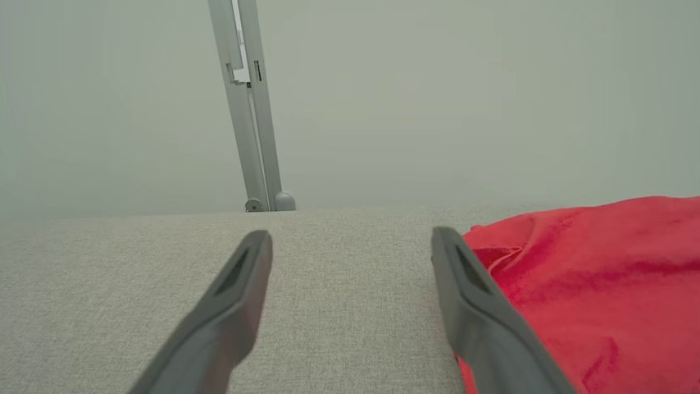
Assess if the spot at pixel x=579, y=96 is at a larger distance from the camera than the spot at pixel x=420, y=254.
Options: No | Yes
Yes

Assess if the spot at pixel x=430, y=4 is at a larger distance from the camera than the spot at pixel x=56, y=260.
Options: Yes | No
Yes

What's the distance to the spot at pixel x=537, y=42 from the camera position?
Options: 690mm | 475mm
690mm

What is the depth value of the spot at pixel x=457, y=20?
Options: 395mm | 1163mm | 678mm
678mm

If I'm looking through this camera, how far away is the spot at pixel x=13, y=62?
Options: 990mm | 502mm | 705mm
705mm

